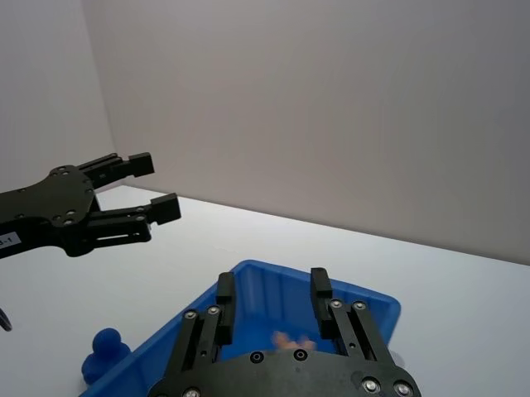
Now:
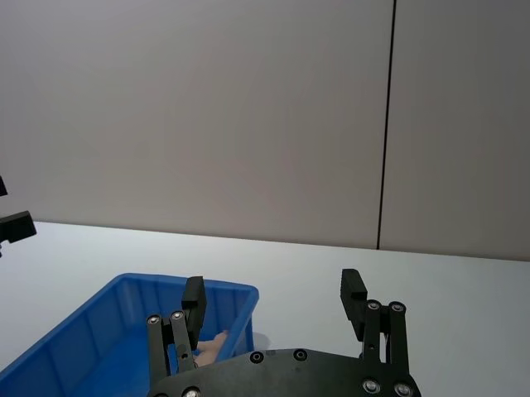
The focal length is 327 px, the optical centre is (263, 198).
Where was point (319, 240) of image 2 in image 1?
[461, 246]
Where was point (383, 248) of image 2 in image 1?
out of view
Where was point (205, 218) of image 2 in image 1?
[325, 207]
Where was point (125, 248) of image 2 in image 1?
[243, 229]
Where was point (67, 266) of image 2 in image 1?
[191, 241]
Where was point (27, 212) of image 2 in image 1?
[175, 195]
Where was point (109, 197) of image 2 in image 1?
[230, 177]
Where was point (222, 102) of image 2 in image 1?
[358, 80]
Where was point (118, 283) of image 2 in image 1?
[242, 269]
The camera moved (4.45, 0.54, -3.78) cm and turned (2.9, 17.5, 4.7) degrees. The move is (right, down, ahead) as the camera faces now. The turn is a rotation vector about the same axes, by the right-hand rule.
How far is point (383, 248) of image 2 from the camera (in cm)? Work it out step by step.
In image 1: out of view, so can't triangulate
Estimated depth ≈ 56.5 cm
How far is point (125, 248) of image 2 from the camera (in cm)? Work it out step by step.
In image 1: (243, 229)
Lens distortion: small
Corrected for the turn = (243, 229) rotated by (-2.9, -17.5, -4.7) degrees = (141, 255)
Parallax in x = 141 − 125 = 16 px
Pixels from centre = 141 − 263 = -122 px
Depth = (focal length × move right − pixels from centre × move ahead) ÷ parallax = (327 × 4.45 − (-122) × (-3.78)) ÷ 16 = (1455.15 − 461.16) ÷ 16 = 993.99 ÷ 16 = 62.1 cm
